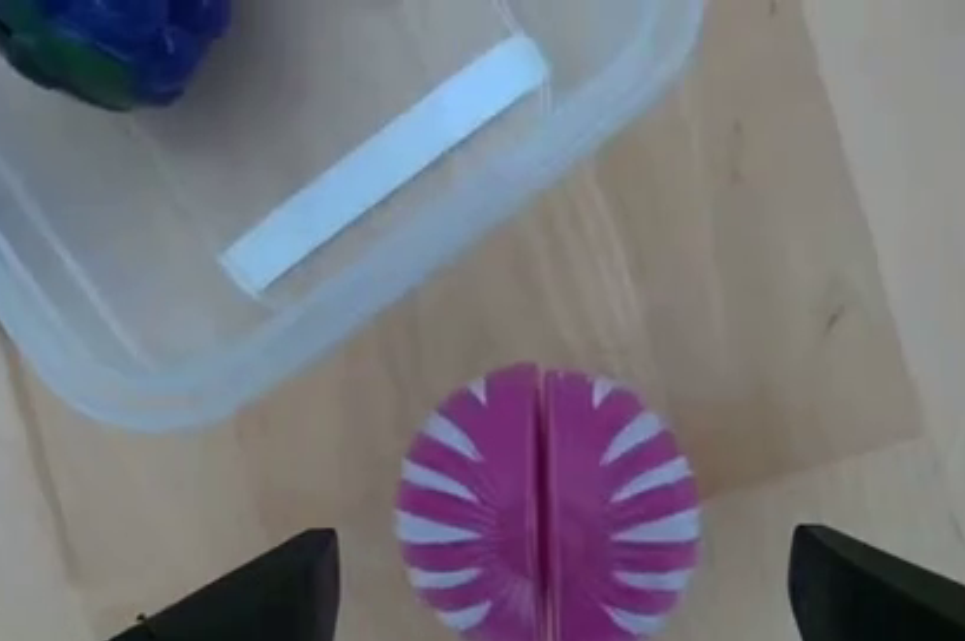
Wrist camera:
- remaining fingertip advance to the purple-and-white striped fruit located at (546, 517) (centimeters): 1.3
